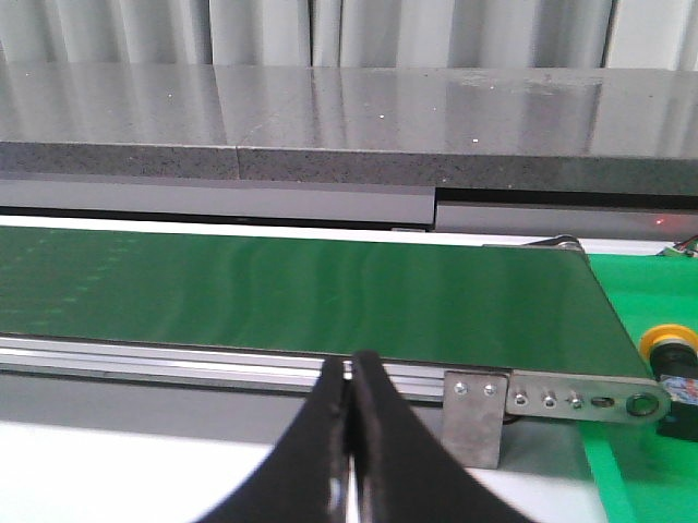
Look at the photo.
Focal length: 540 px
Q1. How far from the camera would you say point x=133, y=267 is?
A1. 15.7 in

Q2. Which one is deeper in the image, the button @ x=668, y=349 or the metal bracket @ x=474, y=416?
A2. The button

Q3. i need the depth for the green conveyor belt @ x=328, y=288
A3. 14.6 in

